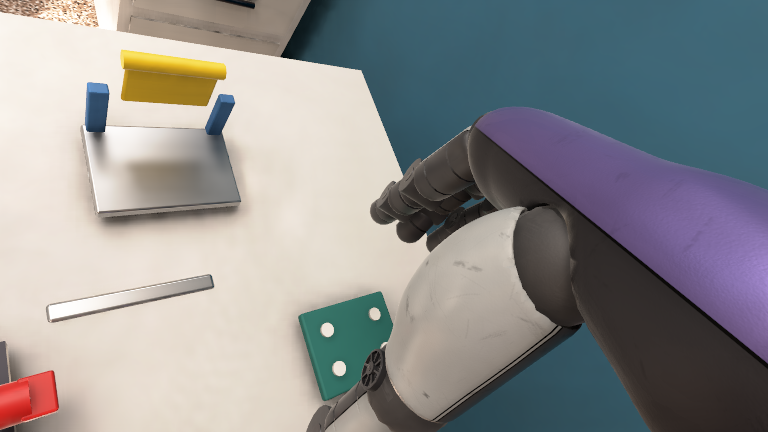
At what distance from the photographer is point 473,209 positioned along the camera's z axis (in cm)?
32.3

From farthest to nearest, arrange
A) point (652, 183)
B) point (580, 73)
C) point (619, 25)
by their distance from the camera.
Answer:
point (580, 73)
point (619, 25)
point (652, 183)

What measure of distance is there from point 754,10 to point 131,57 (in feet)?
2.780

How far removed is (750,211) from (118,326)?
442 mm

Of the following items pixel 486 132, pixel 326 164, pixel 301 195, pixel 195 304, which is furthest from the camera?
pixel 326 164

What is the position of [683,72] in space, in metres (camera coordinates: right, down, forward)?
(0.512, -0.245, 0.696)

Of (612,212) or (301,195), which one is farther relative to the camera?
(301,195)

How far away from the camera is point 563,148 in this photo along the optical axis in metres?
0.138

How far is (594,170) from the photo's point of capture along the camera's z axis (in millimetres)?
120

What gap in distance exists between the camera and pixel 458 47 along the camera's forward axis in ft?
3.421

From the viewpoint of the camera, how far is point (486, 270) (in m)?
0.126

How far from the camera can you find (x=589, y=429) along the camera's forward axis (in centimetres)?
88.5

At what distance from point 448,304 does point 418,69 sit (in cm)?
111.7

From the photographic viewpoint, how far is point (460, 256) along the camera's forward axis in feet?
0.438

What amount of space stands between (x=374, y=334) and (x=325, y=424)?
311 mm

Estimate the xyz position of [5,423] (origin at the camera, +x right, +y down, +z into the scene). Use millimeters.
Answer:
(-244, 134, 263)

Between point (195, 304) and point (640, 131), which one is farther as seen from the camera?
point (640, 131)

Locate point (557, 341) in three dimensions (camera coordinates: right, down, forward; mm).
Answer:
(55, 40, 128)

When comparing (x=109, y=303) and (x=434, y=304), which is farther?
(x=109, y=303)

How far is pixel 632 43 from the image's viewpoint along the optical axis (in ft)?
2.456

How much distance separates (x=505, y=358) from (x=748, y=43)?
79.0cm

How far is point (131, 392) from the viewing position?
35.8 centimetres

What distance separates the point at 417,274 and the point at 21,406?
294 millimetres
